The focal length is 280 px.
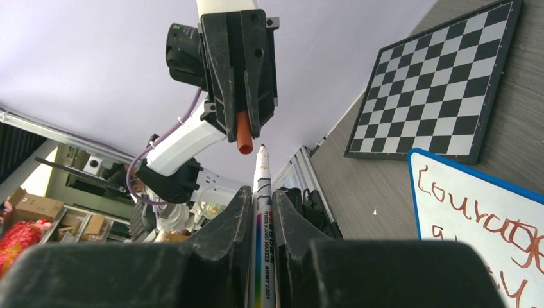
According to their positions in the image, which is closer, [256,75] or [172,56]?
[256,75]

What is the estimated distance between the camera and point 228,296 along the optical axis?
62mm

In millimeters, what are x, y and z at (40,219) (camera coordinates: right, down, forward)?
(-2794, 765, 3366)

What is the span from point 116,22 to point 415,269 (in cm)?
81.4

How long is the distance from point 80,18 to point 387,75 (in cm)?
75.2

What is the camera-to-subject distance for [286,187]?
941 mm

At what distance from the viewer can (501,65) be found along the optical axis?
0.448 meters

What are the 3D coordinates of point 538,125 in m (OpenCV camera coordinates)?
(0.385, -0.046, 0.392)

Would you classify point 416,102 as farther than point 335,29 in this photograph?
No

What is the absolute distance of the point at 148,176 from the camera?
20.30 inches

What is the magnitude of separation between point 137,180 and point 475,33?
0.821 meters

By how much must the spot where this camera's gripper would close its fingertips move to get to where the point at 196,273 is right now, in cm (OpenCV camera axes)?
(-0.9, 0.1, -10.4)

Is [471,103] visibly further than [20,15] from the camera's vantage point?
No

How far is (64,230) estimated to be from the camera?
345.7 cm

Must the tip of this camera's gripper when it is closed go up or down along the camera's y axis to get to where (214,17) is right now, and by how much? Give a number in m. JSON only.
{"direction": "up", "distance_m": 0.144}

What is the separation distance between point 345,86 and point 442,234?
1.876ft

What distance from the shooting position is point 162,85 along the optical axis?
767 millimetres

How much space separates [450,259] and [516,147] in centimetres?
50.6

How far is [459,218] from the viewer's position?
0.317m

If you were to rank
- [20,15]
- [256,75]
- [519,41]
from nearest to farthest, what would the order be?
[256,75] → [519,41] → [20,15]

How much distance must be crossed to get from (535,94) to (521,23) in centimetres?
14.9

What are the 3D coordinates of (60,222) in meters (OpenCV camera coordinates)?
(-2.634, 0.830, 3.479)

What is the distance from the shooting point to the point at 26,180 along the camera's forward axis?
11.429 ft

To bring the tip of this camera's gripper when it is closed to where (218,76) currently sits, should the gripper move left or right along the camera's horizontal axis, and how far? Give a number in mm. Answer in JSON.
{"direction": "left", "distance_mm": 40}

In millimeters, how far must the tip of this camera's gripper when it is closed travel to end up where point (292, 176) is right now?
796

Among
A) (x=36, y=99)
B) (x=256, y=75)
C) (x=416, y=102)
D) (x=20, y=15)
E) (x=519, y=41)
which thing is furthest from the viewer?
(x=36, y=99)

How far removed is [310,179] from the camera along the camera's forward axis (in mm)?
834
